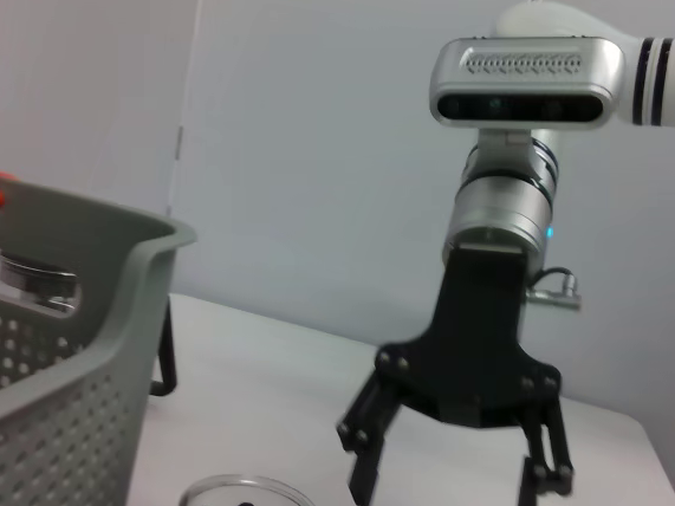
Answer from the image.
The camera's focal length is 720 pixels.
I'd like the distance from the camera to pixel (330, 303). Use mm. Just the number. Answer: 851
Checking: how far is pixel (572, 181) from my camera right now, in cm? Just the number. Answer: 77.9
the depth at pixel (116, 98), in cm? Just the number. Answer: 72.9
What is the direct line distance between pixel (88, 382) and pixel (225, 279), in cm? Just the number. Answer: 61.8
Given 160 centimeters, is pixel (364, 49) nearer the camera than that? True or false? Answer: True
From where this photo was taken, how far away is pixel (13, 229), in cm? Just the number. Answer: 36.7
